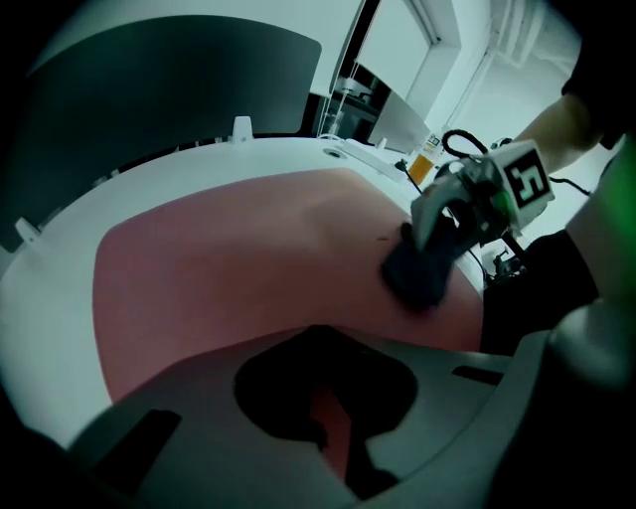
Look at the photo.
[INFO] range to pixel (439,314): 14.2 centimeters
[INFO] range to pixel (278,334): 9.8 centimeters
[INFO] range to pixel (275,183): 19.7 centimeters
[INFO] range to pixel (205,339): 7.9 centimeters
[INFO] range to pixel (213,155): 20.9 centimeters
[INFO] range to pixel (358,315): 11.9 centimeters
